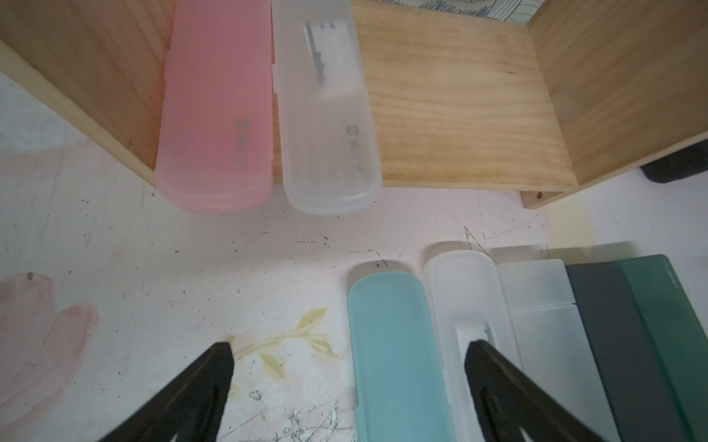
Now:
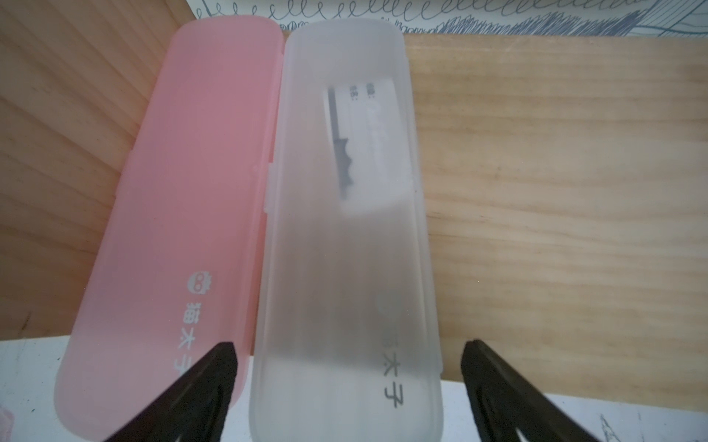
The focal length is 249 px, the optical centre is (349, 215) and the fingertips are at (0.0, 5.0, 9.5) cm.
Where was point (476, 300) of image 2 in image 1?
[396, 143]
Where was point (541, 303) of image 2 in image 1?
[427, 144]
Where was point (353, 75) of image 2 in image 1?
[321, 16]
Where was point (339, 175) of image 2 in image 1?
[317, 73]
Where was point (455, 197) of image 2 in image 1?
[383, 94]
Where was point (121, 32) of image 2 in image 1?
out of view
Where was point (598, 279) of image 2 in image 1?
[453, 132]
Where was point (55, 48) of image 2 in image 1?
out of view
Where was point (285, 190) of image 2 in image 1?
[286, 81]
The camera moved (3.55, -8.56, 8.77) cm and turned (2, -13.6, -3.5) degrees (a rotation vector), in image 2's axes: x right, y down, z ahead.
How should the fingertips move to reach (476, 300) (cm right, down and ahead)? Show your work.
Same point in image 1: (396, 143)
Lens distortion: small, but non-square pixels can throw off triangulation
Estimated depth ≈ 11.8 cm
Right of the camera ≈ 6.0 cm
Down from the camera ≈ 3.8 cm
Offset = (right, down, depth) - fingertips = (6.0, 3.8, 11.8) - (0.0, 5.0, 9.5) = (6.0, -1.2, 2.3) cm
Would closing now pinch that exact spot? no
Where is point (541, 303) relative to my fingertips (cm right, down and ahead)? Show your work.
Same point in image 1: (427, 144)
Lens distortion: small, but non-square pixels can throw off triangulation
Estimated depth ≈ 11.6 cm
Right of the camera ≈ 9.0 cm
Down from the camera ≈ 3.9 cm
Offset = (right, down, depth) - fingertips = (9.0, 3.9, 11.6) - (0.0, 5.0, 9.5) = (9.0, -1.1, 2.1) cm
Would closing now pinch that exact spot? no
